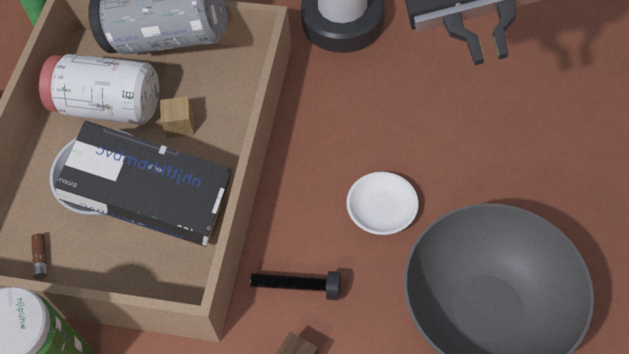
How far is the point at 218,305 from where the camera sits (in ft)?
2.509

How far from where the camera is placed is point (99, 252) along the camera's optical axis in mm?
847

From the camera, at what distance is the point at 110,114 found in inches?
35.24

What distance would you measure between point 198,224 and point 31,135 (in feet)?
0.921

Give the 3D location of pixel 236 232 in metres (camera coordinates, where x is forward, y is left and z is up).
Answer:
(0.803, 0.083, -0.059)

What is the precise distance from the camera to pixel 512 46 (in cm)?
97.5

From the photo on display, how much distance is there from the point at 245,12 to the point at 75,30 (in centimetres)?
24.7

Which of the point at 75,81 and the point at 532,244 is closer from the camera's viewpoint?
the point at 532,244

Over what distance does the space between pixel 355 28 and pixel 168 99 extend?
0.249 meters

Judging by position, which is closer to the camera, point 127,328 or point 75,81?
point 127,328

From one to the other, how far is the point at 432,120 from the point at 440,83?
0.057m

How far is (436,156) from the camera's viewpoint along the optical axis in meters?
0.895

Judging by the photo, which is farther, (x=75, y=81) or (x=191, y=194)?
(x=75, y=81)

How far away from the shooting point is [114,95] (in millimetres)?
878

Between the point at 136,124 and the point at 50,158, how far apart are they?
0.109 meters

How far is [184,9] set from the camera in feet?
2.805

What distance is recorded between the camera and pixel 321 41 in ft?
3.176

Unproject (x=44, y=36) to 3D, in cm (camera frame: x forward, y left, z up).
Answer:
(93.5, 33.1, 17.2)

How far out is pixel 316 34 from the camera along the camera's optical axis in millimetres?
963

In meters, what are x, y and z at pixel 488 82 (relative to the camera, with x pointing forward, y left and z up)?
(0.947, -0.217, 0.117)

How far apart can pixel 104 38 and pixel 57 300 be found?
12.47 inches
